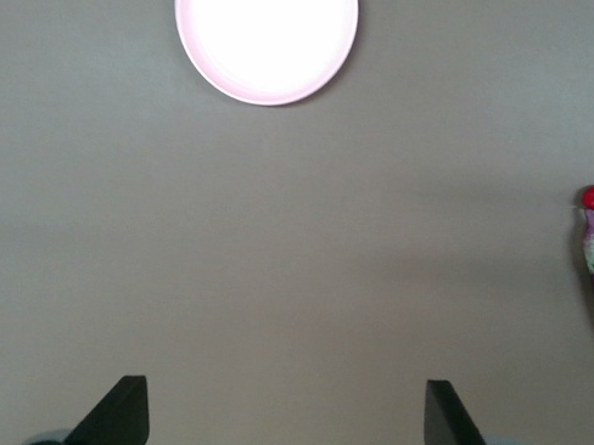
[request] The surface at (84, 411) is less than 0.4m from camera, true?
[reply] Nope.
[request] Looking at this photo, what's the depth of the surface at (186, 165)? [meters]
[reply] 0.582m.
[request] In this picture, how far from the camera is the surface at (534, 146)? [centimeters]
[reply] 54.1cm.
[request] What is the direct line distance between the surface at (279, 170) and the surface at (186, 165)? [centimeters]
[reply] 11.3cm.
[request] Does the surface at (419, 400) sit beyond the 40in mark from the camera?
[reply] Nope.
